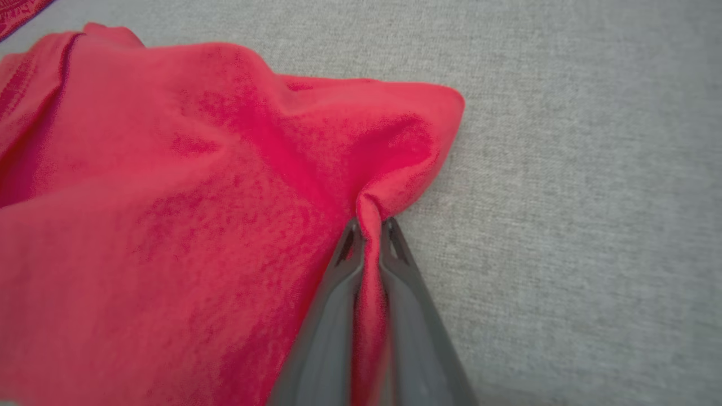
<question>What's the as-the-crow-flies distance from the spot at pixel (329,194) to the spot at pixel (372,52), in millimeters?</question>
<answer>Somewhere around 82 mm.</answer>
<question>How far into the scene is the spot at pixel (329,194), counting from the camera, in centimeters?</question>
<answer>I'd say 9.7 cm.</answer>
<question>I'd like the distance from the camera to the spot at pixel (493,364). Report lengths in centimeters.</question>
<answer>8.3 cm, roughly.</answer>
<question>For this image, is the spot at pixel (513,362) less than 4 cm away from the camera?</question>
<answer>no</answer>
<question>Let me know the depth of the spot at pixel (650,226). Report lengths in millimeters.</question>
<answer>It's about 88 mm away.</answer>
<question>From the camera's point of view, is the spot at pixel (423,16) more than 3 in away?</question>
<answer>yes</answer>
